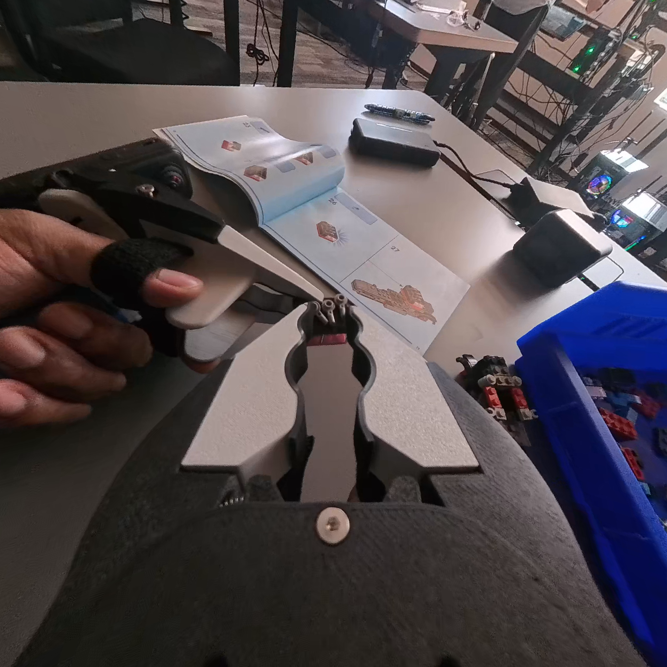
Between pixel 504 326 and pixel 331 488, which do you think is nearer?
pixel 331 488

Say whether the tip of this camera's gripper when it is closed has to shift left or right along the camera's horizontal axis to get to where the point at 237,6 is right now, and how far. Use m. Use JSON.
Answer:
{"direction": "left", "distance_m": 0.602}

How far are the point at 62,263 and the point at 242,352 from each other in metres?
0.089

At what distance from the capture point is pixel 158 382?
18.1cm

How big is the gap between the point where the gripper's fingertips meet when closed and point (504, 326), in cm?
22.7

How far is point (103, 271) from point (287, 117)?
39.7 centimetres

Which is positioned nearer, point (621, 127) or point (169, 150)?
point (169, 150)

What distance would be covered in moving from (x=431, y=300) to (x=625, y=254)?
1.374 feet

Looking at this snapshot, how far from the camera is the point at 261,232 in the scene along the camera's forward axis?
27.2 centimetres

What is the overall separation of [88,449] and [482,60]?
75.71 inches

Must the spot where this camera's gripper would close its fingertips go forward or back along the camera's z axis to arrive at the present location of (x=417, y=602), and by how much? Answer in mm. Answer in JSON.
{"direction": "back", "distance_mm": 111}

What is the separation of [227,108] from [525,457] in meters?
0.482

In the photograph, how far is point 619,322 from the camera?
0.225m

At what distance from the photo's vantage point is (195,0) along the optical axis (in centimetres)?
285.2

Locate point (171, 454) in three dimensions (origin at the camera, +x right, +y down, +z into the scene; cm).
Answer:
(-3.8, 2.8, 6.5)

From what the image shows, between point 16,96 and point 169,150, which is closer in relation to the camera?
point 169,150

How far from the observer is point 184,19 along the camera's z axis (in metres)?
2.501

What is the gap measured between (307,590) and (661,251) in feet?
8.111

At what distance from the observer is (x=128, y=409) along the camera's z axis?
0.169 metres

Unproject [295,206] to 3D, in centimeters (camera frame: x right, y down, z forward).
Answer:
(-4.0, -13.6, 29.9)

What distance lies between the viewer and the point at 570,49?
2.010 meters

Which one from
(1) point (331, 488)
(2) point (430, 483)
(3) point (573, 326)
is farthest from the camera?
(3) point (573, 326)

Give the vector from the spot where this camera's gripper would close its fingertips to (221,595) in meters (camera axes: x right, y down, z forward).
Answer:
(-0.015, 0.054, -0.111)

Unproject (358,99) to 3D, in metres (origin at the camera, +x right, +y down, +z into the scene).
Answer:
(0.044, -0.411, 0.493)

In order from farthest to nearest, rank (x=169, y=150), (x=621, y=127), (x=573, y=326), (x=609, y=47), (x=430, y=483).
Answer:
(x=621, y=127) > (x=609, y=47) > (x=573, y=326) > (x=169, y=150) > (x=430, y=483)

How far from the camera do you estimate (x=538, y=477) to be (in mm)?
63

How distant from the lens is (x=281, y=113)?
0.399m
